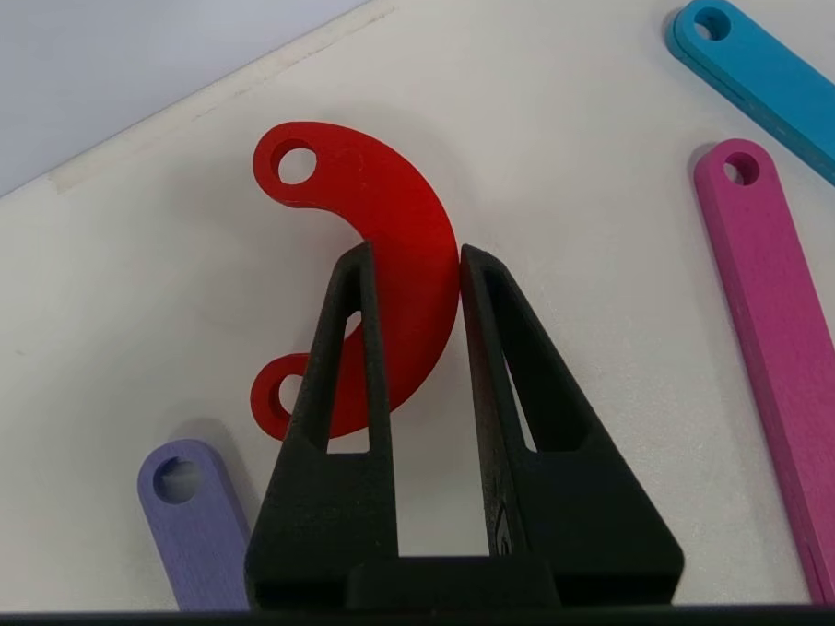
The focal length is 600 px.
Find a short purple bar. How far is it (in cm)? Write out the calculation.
Location: (196, 525)
Edges: (155, 544), (244, 513)
Size in the image = √((244 − 155)² + (544 − 513)²) = 94 px
True size ≈ 2.0 cm
Depth = focal length × true size / size in the image = 600 × 2.0 / 94 = 12.8 cm
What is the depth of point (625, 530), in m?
0.069
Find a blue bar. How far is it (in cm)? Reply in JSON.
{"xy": [814, 119], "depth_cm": 15.1}
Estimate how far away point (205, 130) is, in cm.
15.7
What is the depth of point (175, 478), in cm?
13.5
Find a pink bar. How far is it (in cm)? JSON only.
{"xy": [792, 367], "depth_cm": 13.8}
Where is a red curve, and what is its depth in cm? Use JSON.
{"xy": [399, 265], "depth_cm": 12.7}
